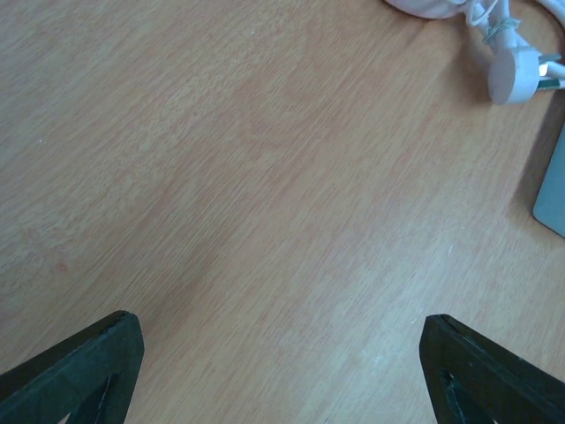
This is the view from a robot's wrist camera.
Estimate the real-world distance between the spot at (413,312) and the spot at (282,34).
19.9cm

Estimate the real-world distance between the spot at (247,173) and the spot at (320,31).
11.7cm

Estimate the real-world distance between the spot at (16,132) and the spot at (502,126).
31.6cm

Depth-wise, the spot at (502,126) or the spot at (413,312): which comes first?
the spot at (413,312)

